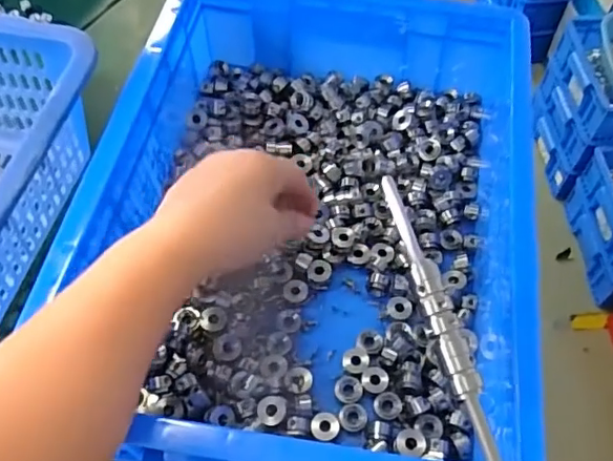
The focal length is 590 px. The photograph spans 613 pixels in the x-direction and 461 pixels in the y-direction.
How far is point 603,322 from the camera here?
1328 millimetres

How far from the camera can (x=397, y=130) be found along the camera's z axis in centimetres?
55.1

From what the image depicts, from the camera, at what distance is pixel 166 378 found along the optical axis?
1.383ft

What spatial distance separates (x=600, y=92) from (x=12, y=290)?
4.294ft

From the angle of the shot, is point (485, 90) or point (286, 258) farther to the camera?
point (485, 90)

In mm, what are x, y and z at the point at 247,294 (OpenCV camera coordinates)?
(-46, 50, 459)

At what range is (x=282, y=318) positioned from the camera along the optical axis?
456 mm

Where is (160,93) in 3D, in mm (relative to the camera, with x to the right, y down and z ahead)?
(-116, -107, 480)

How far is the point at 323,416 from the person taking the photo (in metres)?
0.41

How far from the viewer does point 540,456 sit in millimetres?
305

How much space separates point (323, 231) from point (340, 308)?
6.5 cm

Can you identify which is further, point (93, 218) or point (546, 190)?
point (546, 190)

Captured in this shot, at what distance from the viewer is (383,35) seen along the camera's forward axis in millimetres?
556

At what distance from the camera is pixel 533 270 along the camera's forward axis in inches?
14.46

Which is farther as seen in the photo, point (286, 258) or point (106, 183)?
point (286, 258)

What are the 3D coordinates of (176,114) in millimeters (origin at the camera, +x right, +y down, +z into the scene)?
(-115, -102, 536)

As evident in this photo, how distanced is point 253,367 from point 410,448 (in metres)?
0.13

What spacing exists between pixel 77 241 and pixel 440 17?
0.36m

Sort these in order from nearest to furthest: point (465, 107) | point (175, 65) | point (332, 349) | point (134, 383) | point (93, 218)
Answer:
point (134, 383)
point (93, 218)
point (332, 349)
point (175, 65)
point (465, 107)

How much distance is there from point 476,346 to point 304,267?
0.481 ft

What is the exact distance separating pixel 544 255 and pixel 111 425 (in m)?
1.33

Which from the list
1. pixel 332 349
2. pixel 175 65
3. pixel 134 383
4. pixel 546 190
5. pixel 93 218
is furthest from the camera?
pixel 546 190

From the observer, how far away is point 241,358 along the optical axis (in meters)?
0.43
